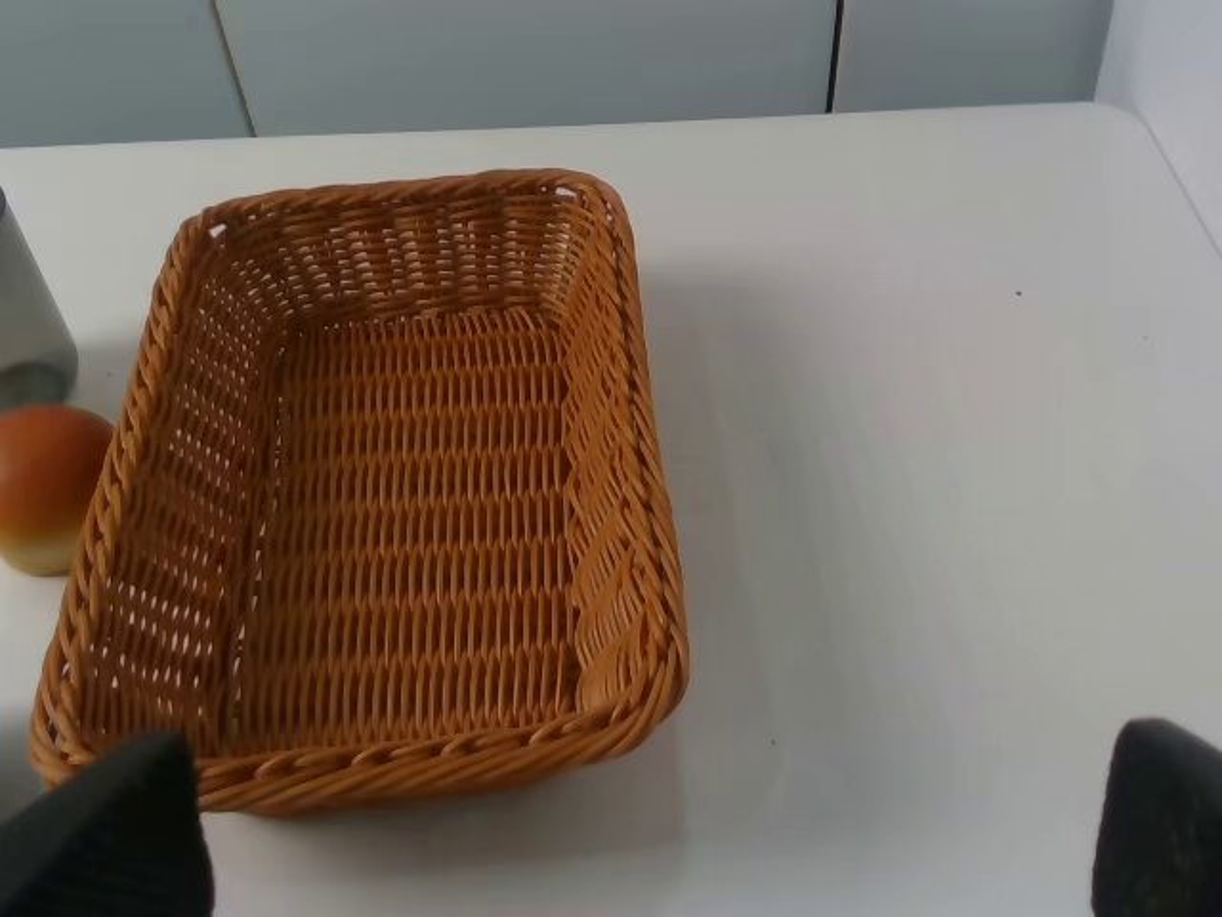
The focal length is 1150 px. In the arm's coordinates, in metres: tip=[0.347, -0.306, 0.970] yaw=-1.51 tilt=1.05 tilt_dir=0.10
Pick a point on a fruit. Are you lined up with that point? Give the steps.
Fruit: pixel (42, 484)
Where the gripper would land, going straight down: below the image
Error right in the image ~ -0.234 m
Error up in the image ~ 0.218 m
Image right, in the arm's axes = (cos(yaw), sin(yaw)) = (cos(-1.51), sin(-1.51)) = (0.061, -0.998)
Image up, in the arm's axes = (-sin(yaw), cos(yaw)) = (0.998, 0.061)
Move = error right * image right + error up * image up = -0.234 * (0.061, -0.998) + 0.218 * (0.998, 0.061) = (0.203, 0.247) m
Target = tip + move = (0.347, -0.306) + (0.203, 0.247) = (0.550, -0.059) m
Distance to move = sqrt(0.203**2 + 0.247**2) = 0.320 m
Lined up (within 0.02 m)? 0.320 >= 0.02, so no
